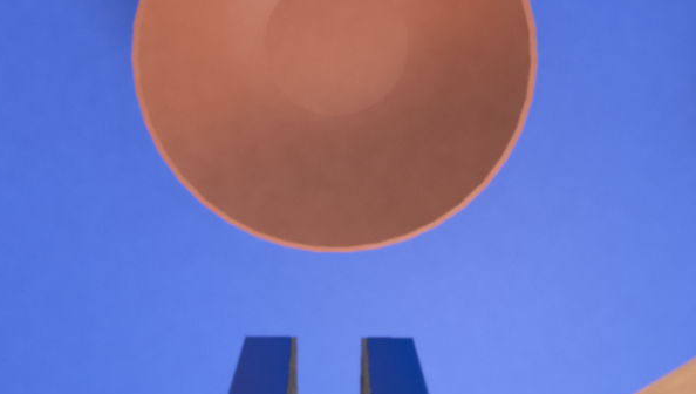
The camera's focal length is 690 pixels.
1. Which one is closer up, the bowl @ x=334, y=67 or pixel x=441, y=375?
bowl @ x=334, y=67
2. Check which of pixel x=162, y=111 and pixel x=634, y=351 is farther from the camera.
pixel x=634, y=351
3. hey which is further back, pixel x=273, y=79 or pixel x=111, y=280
pixel x=111, y=280
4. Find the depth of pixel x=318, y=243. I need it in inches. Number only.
14.6
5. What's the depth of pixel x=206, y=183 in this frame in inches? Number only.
14.3
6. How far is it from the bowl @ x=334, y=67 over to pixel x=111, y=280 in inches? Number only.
8.2
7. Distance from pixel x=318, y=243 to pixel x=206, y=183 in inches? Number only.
2.6
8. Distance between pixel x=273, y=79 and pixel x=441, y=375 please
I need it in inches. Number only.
9.5
